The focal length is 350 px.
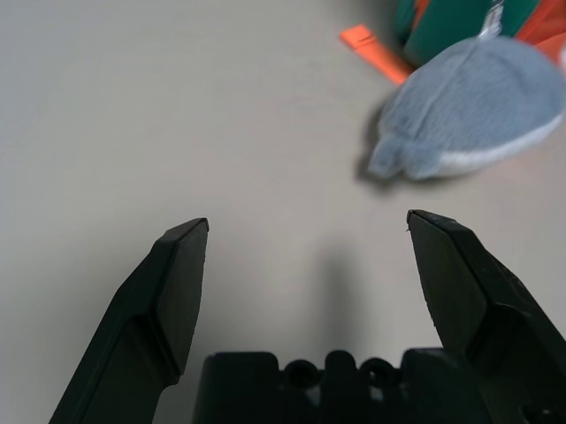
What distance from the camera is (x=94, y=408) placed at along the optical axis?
63 mm

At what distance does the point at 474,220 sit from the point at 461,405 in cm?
18.0

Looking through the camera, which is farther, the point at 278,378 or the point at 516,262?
the point at 516,262

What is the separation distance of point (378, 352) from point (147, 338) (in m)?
0.119

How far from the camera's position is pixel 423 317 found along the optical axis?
0.178 m

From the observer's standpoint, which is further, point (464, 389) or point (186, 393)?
point (186, 393)

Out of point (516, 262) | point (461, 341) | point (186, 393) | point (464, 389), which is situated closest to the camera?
point (464, 389)

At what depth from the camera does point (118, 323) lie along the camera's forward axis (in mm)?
73

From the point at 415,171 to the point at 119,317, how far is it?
0.160 meters

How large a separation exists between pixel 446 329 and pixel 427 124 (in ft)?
0.398

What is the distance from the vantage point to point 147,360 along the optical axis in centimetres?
8.2

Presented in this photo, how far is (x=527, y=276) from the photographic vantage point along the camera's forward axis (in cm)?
20.0

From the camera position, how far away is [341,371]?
0.065 meters

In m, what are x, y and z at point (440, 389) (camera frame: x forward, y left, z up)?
(0.062, -0.028, -0.031)

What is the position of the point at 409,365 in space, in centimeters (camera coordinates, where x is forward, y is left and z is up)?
(6.6, -2.4, -2.9)

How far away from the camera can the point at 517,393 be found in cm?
7.3

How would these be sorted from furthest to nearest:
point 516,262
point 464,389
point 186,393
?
point 516,262 → point 186,393 → point 464,389

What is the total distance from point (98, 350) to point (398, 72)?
0.902 ft

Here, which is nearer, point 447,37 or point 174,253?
point 174,253

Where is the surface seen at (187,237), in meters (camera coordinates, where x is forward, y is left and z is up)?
(0.107, 0.030, -0.007)

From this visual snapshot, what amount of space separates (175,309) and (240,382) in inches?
1.34

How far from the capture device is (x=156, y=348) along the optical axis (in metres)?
0.084

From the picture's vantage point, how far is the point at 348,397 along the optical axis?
6.1cm
